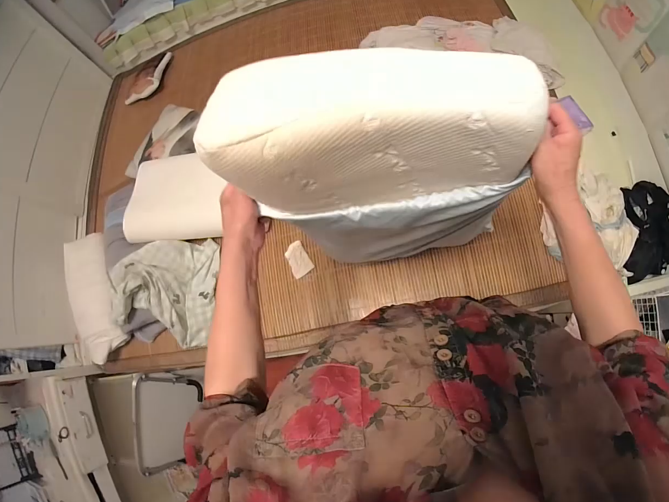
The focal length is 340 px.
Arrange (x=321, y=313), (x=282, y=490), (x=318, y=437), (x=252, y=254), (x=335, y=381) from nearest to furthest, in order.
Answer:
(x=282, y=490) < (x=318, y=437) < (x=335, y=381) < (x=252, y=254) < (x=321, y=313)

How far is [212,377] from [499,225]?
0.82 metres

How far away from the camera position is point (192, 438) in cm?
30.7

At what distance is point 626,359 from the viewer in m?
0.22

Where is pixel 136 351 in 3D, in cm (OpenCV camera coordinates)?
(-74.5, 32.7, 103.5)

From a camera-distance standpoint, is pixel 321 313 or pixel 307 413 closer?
pixel 307 413

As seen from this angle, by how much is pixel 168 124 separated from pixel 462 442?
127.9 centimetres

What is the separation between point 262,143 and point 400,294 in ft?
2.27

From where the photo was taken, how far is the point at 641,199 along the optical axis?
27.37 inches

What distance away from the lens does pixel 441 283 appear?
2.871 feet

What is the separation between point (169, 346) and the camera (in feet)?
3.36

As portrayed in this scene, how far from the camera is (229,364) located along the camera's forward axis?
39.1 centimetres

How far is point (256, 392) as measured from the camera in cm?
36.3

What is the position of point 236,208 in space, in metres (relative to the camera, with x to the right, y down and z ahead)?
(-0.133, -0.058, 0.435)

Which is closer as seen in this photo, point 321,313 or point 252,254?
point 252,254

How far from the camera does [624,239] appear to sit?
0.69 metres

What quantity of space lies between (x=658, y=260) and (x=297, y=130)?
3.369 ft

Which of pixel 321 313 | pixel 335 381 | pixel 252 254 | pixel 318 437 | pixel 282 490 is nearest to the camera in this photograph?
pixel 282 490

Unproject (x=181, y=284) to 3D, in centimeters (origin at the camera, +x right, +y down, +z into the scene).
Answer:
(-47.6, 8.8, 95.5)

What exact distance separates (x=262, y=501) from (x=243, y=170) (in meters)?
0.27

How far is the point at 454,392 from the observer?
0.21 m

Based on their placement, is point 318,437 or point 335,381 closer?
point 318,437

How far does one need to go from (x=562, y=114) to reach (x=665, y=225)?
0.80 meters
